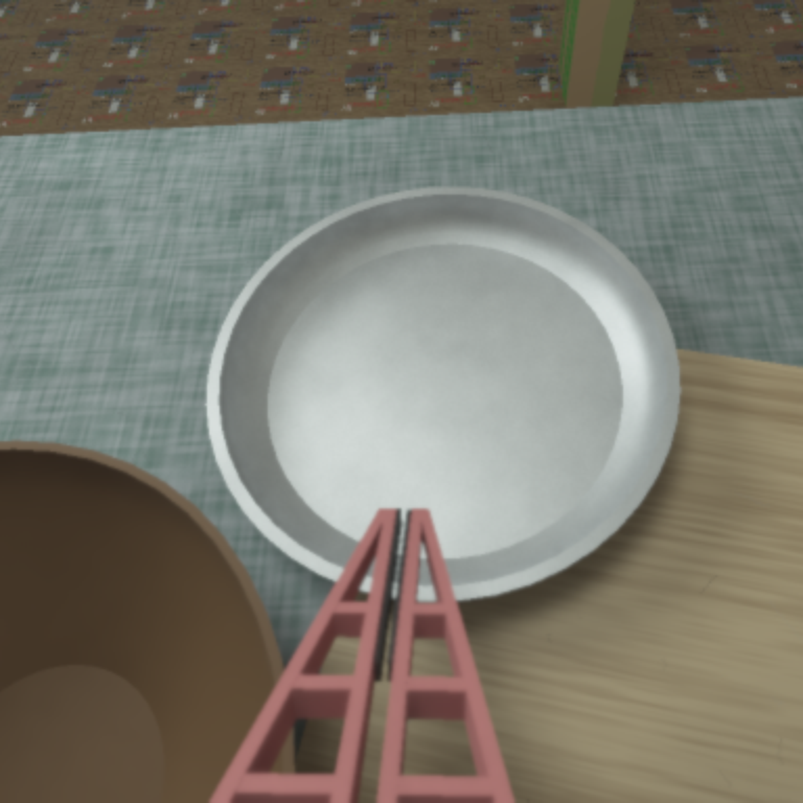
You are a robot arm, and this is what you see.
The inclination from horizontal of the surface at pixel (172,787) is 33 deg.
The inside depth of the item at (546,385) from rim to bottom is 15 mm.
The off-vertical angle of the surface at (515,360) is 90 deg.
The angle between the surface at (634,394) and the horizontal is 34 deg.
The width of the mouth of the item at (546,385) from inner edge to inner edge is 145 mm.
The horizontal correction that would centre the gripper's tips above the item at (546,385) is 65 mm.
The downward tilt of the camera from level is 62 deg.
